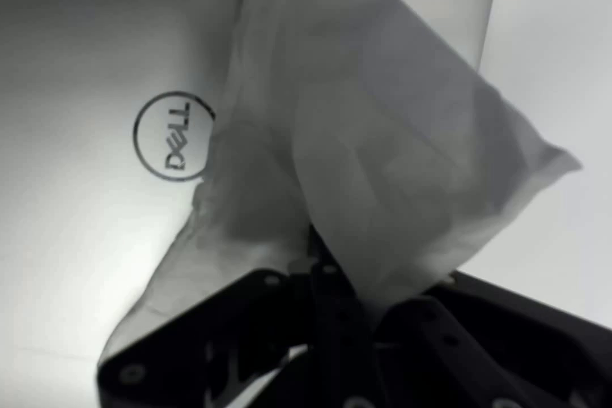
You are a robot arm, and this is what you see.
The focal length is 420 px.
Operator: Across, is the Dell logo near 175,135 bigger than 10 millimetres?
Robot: Yes.
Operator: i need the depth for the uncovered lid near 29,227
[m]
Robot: 0.187
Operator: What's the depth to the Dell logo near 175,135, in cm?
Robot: 17.6
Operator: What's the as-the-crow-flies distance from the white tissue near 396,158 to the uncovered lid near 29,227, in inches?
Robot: 6.2
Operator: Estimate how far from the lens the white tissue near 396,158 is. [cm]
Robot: 11.9
